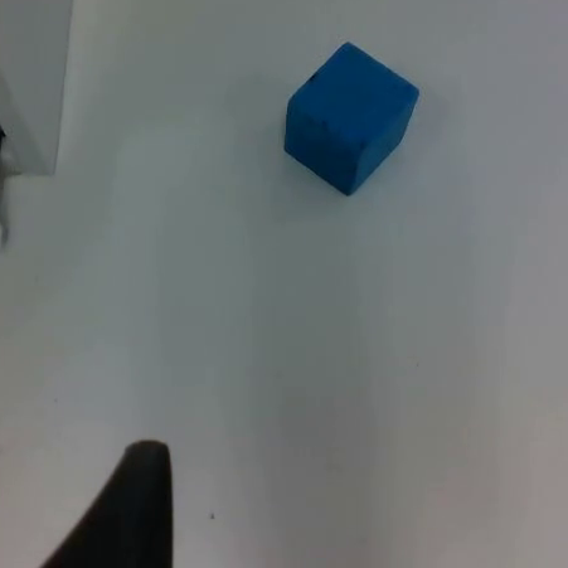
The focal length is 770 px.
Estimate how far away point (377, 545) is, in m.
0.372
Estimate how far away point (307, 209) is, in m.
0.440
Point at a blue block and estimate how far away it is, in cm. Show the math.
Position in the image: (349, 115)
Endpoints: (310, 168), (385, 66)
Size in pixels = √((385 − 310)² + (168 − 66)²) = 127 px
Real size ≈ 6.7 cm
Distance = focal length × real size / size in pixels = 770 × 6.7 / 127 = 40.6 cm
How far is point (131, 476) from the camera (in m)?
0.102
